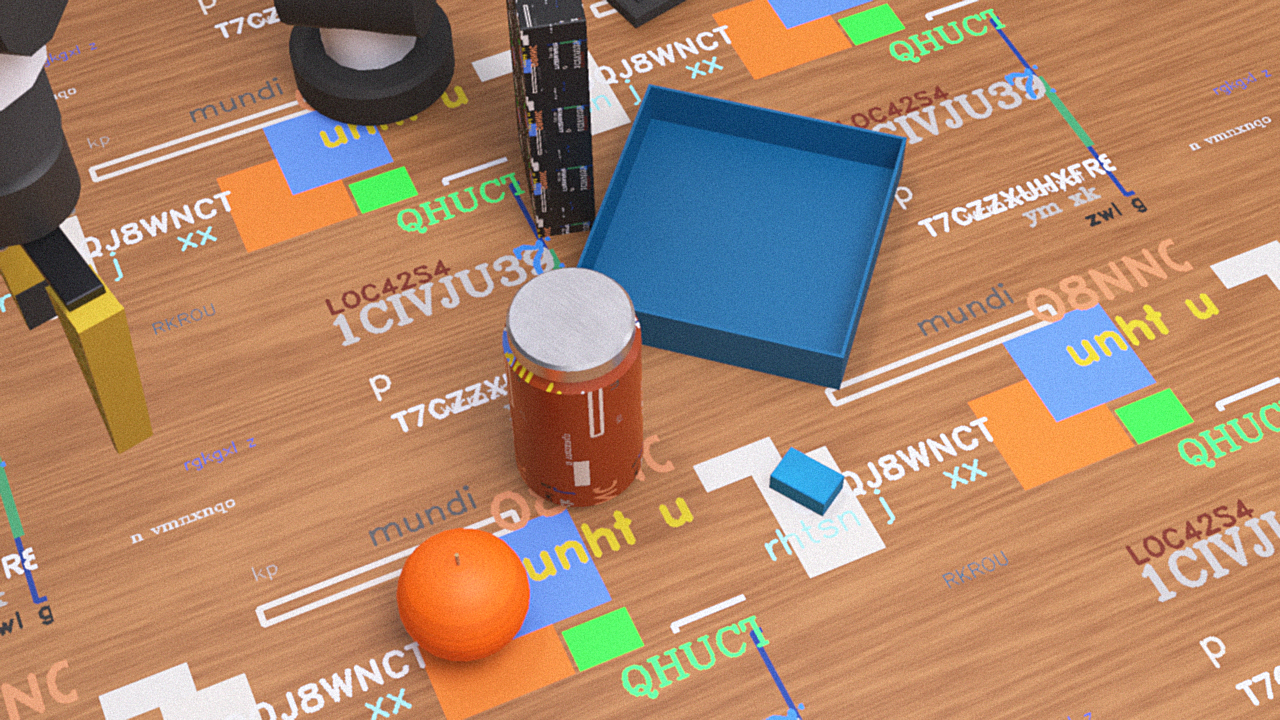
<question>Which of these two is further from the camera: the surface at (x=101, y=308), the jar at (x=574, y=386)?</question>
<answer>The jar at (x=574, y=386).</answer>
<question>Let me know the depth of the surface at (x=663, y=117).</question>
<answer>1.40 m.</answer>
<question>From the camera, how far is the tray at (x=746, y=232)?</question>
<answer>1.34 m.</answer>
